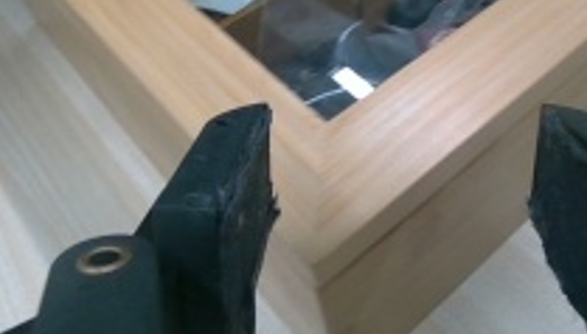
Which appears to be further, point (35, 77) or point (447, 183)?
point (35, 77)

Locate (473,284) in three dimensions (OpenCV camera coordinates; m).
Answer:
(0.058, 0.038, 0.197)

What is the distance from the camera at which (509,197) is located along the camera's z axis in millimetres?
174

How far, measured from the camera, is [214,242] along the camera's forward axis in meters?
0.070

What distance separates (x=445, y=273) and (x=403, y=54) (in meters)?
0.064

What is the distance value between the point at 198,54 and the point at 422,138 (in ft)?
0.194

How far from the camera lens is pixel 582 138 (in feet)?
0.267

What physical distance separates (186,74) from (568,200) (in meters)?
0.093

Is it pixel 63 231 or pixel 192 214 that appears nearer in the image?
pixel 192 214

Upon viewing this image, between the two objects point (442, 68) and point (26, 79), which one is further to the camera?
point (26, 79)

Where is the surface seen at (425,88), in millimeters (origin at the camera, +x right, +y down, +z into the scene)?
(30, -18, 134)

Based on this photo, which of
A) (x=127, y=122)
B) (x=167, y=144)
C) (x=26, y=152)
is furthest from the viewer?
(x=26, y=152)

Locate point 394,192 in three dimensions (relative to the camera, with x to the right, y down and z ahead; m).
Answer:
(0.020, 0.005, 0.120)

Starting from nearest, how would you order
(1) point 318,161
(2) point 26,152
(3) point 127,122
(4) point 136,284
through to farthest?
(4) point 136,284, (1) point 318,161, (3) point 127,122, (2) point 26,152

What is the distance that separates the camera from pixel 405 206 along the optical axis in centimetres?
12.6

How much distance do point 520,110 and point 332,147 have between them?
1.79 inches

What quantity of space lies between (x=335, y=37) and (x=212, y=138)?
9.5 centimetres

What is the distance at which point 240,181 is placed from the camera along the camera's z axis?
7.7 centimetres

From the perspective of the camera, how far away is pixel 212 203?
2.78 inches

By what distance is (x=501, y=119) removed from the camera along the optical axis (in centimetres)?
13.1

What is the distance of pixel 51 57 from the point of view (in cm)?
28.7

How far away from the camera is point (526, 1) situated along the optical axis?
0.479 ft
